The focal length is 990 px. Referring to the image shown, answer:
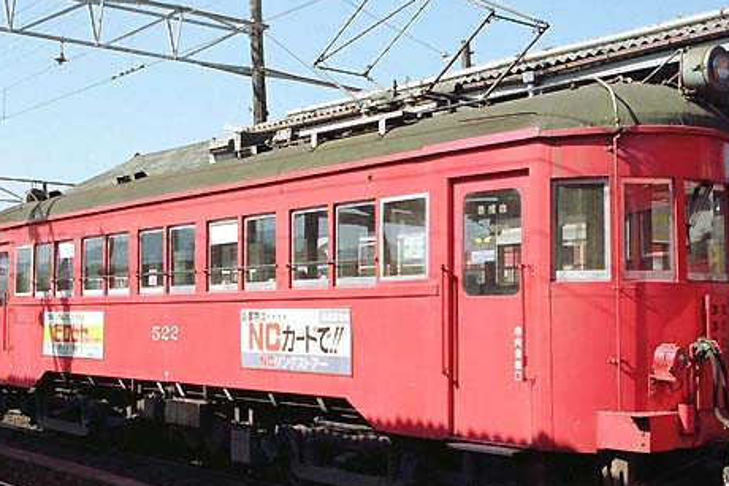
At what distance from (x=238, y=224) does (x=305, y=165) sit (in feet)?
3.84

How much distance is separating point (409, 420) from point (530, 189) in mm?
2218

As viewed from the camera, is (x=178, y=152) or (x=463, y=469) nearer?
(x=463, y=469)

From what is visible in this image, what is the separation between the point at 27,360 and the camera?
47.7 ft

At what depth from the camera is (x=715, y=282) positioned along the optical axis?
7.83 m

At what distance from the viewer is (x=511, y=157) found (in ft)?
25.4

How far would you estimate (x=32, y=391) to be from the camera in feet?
48.7

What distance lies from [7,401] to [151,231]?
5.66 m

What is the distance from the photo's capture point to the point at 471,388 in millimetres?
7873

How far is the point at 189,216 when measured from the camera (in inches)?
435

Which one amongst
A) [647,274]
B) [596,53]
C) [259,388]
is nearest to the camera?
[647,274]

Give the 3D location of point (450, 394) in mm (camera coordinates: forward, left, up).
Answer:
(8001, -701, -1234)

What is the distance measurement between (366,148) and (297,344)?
6.65 feet

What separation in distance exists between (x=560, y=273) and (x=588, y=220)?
0.46 meters

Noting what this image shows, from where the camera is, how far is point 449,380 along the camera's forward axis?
802 cm

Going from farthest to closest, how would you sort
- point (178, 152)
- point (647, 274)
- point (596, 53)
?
point (178, 152) → point (596, 53) → point (647, 274)

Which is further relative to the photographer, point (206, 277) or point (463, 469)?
point (206, 277)

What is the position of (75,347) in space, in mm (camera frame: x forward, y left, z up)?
(13150, 3826, -1384)

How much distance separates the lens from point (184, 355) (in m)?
11.0

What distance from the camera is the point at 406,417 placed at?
8.32 meters

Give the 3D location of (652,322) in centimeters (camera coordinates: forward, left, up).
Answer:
(743, -217, -60)

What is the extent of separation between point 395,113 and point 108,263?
5.02 m

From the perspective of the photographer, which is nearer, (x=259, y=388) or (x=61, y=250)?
(x=259, y=388)
